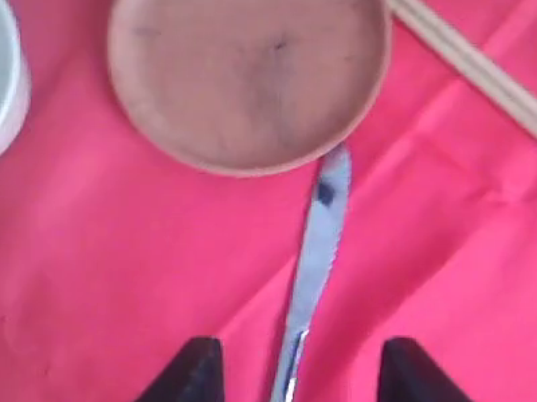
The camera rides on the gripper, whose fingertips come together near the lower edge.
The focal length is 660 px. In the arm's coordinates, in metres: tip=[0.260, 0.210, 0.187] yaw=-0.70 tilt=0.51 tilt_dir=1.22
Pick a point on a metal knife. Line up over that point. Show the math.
Metal knife: pixel (325, 217)
Where the gripper would land: (370, 323)
Offset right in the image ≈ -0.023 m
Offset up in the image ≈ 0.052 m
Image right, in the arm's axes = (cos(yaw), sin(yaw)) = (cos(-0.70), sin(-0.70)) = (0.765, -0.644)
Image up, in the arm's axes = (-sin(yaw), cos(yaw)) = (0.644, 0.765)
Move = offset right · image right + offset up · image up = -0.023 · (0.765, -0.644) + 0.052 · (0.644, 0.765) = (0.016, 0.055) m
Goal = tip + move = (0.260, 0.210) + (0.016, 0.055) = (0.276, 0.265) m
Length of the move = √(0.016² + 0.055²) = 0.057 m
Lined up to begin with (within 0.02 m)? 0.057 ≥ 0.02, so no
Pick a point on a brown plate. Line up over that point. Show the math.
Brown plate: pixel (251, 20)
Where the gripper would land: (370, 323)
Offset right in the image ≈ -0.064 m
Offset up in the image ≈ 0.157 m
Image right, in the arm's axes = (cos(yaw), sin(yaw)) = (cos(-0.70), sin(-0.70)) = (0.765, -0.644)
Image up, in the arm's axes = (-sin(yaw), cos(yaw)) = (0.644, 0.765)
Move = offset right · image right + offset up · image up = -0.064 · (0.765, -0.644) + 0.157 · (0.644, 0.765) = (0.052, 0.161) m
Goal = tip + move = (0.260, 0.210) + (0.052, 0.161) = (0.312, 0.371) m
Length of the move = √(0.052² + 0.161²) = 0.169 m
Lined up to begin with (within 0.02 m)? 0.169 ≥ 0.02, so no
